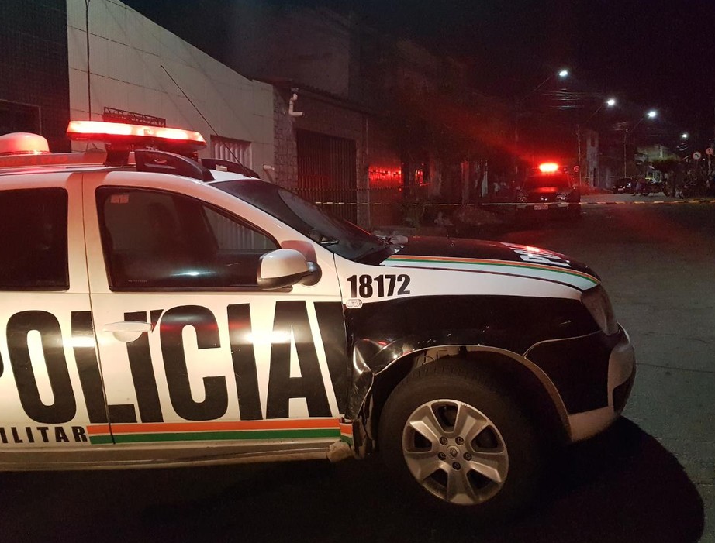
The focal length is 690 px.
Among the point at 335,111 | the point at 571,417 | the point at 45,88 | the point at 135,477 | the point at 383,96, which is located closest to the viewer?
the point at 571,417

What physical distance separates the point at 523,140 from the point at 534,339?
36.1 meters

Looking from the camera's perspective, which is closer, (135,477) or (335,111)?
(135,477)

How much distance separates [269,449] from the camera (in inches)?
129

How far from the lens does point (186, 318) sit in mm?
3182

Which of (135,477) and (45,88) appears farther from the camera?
(45,88)

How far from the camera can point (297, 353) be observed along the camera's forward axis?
3163 millimetres

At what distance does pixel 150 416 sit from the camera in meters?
3.22

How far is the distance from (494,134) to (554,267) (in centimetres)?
1980

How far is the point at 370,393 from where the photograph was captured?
321 centimetres

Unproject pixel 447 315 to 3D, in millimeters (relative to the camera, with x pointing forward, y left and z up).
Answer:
(3176, -416, -203)

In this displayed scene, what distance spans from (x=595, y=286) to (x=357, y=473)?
5.54ft

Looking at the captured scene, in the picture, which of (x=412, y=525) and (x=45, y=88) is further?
(x=45, y=88)

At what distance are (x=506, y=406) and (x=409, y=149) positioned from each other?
1788 cm

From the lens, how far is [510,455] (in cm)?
316

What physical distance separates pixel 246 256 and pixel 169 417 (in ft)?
4.88

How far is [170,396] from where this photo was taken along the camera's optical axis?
3202 millimetres

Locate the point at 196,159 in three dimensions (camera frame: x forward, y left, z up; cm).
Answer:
(433, 102, 71)

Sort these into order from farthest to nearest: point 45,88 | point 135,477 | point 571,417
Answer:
1. point 45,88
2. point 135,477
3. point 571,417

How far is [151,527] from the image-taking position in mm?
3406

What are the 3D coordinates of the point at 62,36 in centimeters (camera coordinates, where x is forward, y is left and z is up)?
(838, 362, 288)

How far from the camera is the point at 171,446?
10.7ft

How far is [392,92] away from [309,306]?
17640 mm
